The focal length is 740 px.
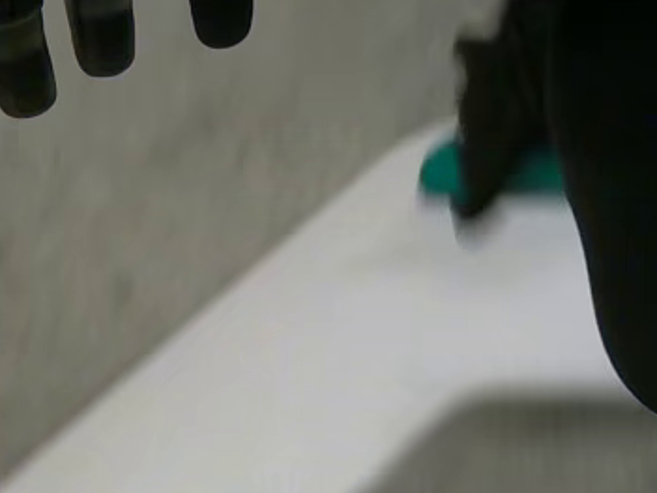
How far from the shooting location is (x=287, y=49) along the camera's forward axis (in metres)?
0.86

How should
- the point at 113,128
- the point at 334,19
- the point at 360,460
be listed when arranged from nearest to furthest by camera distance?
the point at 360,460 → the point at 113,128 → the point at 334,19

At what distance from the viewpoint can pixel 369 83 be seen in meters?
0.94

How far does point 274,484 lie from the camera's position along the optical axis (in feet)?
1.35

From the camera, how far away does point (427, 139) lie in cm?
92.2

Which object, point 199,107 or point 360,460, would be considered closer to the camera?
point 360,460

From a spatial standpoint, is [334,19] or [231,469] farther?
[334,19]

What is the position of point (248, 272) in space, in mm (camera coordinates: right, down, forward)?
(-88, 29, 798)

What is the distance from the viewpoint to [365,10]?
0.95 meters

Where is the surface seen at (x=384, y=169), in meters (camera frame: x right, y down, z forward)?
(0.064, -0.088, 0.893)

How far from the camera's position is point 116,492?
19.45 inches

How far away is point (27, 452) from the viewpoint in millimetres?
626

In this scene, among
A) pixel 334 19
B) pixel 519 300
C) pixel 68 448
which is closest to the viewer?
pixel 519 300

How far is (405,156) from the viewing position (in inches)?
35.50

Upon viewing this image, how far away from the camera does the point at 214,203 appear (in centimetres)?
77.9

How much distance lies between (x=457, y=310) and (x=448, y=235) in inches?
5.29

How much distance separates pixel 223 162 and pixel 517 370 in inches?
18.55

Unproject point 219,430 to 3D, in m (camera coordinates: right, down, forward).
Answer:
(-0.076, 0.129, 0.503)

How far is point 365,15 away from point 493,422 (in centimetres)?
68.1

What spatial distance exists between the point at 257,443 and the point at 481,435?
0.517 ft

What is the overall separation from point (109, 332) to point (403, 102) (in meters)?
0.50

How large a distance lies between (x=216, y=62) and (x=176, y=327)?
0.927ft

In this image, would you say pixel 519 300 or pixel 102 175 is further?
pixel 102 175
